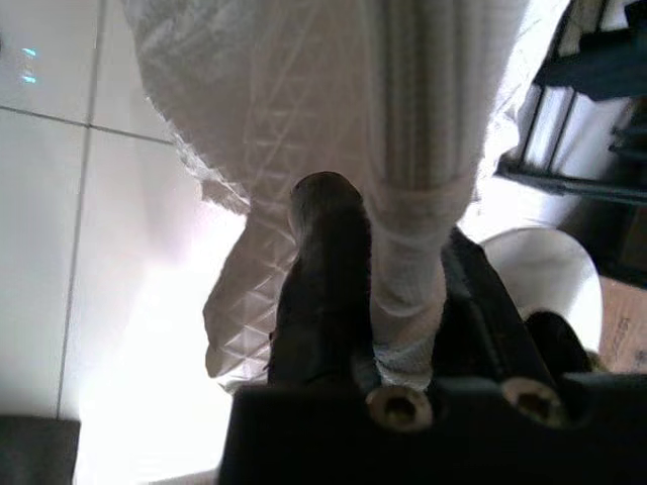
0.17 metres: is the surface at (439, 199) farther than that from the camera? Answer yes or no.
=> No
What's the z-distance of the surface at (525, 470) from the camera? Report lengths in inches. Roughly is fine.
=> Maybe 2 inches.
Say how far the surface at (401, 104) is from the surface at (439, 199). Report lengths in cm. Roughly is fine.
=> It comes to 2 centimetres.
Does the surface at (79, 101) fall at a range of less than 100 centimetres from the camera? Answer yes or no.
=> Yes
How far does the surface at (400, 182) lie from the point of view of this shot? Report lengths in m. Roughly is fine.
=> Its depth is about 0.08 metres.
